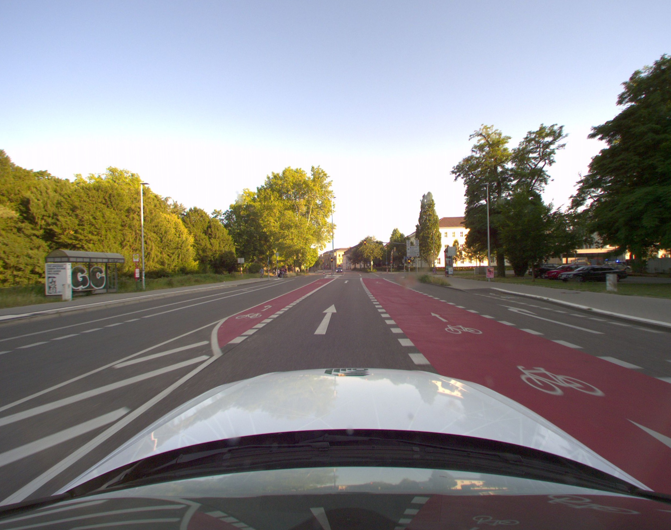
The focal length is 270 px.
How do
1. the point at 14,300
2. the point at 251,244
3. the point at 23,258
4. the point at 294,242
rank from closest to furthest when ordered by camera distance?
the point at 14,300 < the point at 23,258 < the point at 294,242 < the point at 251,244

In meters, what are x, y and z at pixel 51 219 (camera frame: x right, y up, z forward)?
(-40.35, 6.33, 39.21)

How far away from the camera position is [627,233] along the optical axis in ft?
56.4

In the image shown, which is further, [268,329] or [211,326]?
[211,326]

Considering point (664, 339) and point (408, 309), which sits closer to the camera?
point (664, 339)

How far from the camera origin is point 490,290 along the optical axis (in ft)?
54.7

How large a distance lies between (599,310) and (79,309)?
2014 centimetres

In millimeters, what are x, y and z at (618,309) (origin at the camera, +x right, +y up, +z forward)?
(9411, -1456, 8579)

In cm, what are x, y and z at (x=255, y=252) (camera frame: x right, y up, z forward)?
(-2249, 343, 7577)

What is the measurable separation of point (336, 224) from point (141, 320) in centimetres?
6381

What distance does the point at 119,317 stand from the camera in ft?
31.8

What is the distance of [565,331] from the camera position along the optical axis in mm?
6071

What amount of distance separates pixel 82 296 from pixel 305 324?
772 inches

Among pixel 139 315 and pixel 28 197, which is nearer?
pixel 139 315

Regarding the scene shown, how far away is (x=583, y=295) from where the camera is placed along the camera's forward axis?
12.0 meters

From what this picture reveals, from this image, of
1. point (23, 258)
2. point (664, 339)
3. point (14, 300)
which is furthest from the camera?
point (23, 258)

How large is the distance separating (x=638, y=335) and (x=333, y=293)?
38.3 ft

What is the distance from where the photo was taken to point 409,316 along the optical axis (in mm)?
7955

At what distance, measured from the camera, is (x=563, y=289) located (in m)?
14.6

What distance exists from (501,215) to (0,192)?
6508 centimetres

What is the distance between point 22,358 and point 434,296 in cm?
1368

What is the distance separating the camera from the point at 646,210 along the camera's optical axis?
53.3 ft

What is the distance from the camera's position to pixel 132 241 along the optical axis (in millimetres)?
43451
